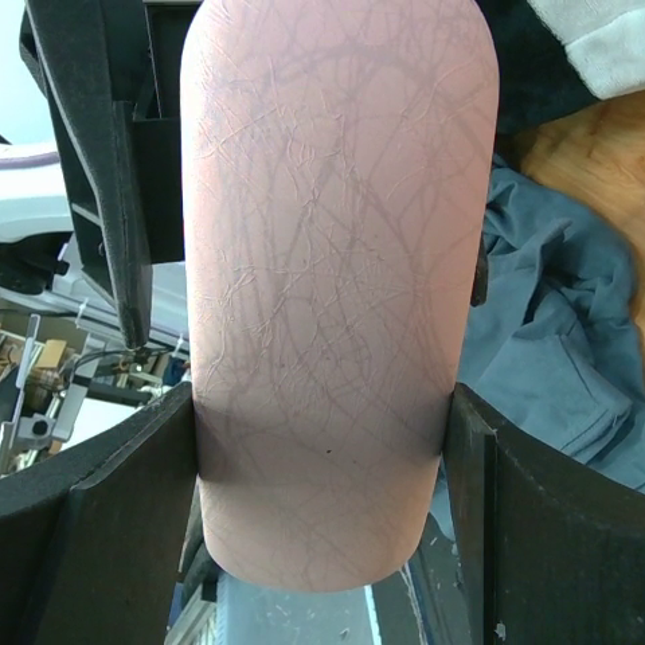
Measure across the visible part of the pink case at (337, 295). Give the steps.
Real size ≈ 5.8 cm
Edges: (190, 295), (469, 295)
Size in the image = 469 - 190 = 279 px
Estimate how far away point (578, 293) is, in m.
0.382
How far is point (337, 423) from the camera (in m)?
0.117
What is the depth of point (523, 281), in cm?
40.1
